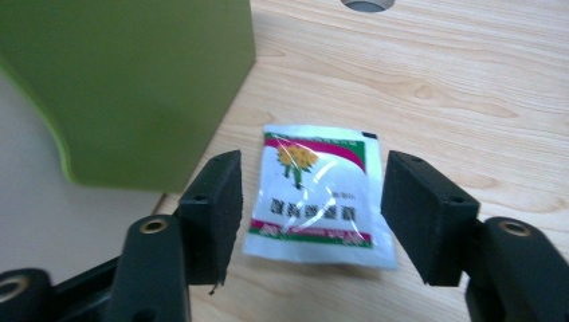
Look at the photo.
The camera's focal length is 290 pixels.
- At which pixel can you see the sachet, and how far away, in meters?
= (317,195), 0.149 meters
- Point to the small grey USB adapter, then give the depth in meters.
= No small grey USB adapter in view.
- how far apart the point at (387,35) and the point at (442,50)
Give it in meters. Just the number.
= 0.044
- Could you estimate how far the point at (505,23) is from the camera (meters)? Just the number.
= 0.243
